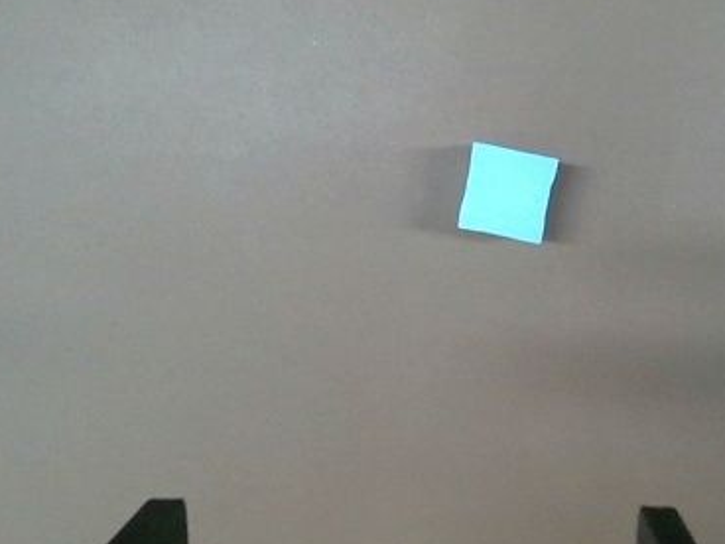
For point (131, 385) and the small sky-blue matte cube seen at (509, 194), which is farther from the camera?
It would be point (131, 385).
What's the depth to point (452, 138)? Measure in mm.
The depth is 576 mm.
Looking at this photo, what's the depth of point (62, 71)? Measure in mm.
The camera is 618 mm from point (62, 71).
what is distance of point (40, 113) to the camera
Measure in mm.
I'd say 626 mm.
